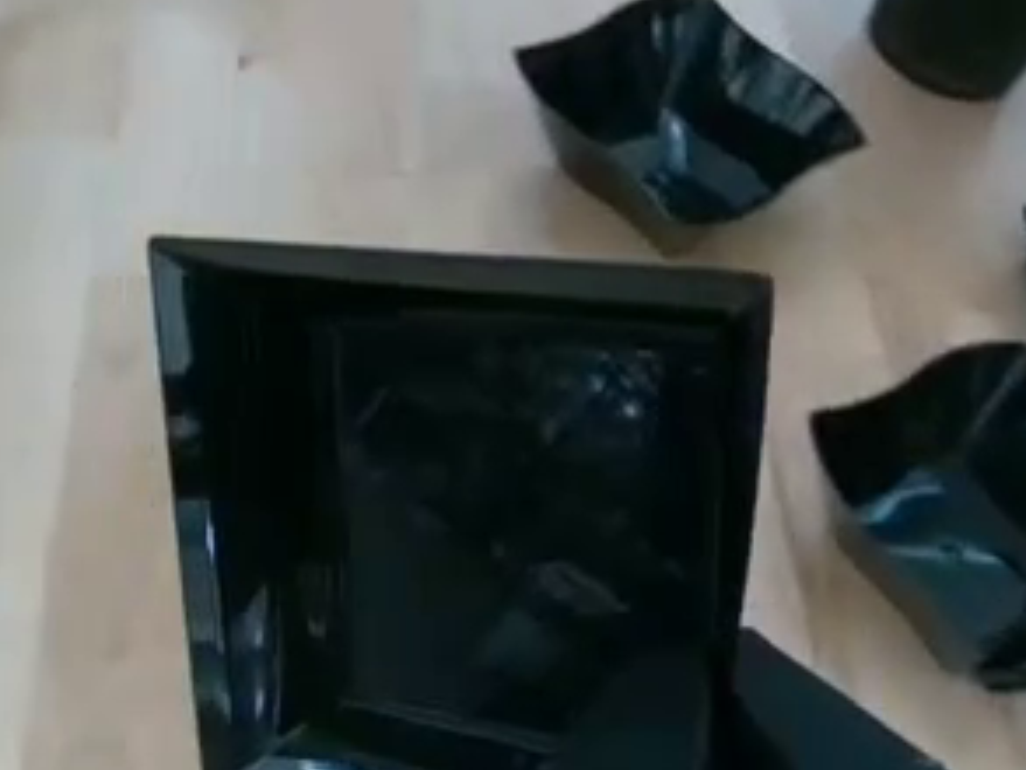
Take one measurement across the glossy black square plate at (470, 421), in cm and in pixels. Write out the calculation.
Real size ≈ 5.7 cm
Opposite edges: (180, 547), (739, 580)
Size in pixels = √((739 − 180)² + (580 − 547)²) = 560 px
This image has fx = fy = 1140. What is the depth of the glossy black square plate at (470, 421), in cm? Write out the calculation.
Depth = focal length × real size ÷ size in pixels = 1140 × 5.7 ÷ 560 = 11.6 cm
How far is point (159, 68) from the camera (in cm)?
35.6
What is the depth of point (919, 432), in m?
0.32
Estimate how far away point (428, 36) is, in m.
0.39
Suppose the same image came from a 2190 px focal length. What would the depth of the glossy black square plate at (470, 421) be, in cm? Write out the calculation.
Depth = focal length × real size ÷ size in pixels = 2190 × 5.7 ÷ 560 = 22.3 cm
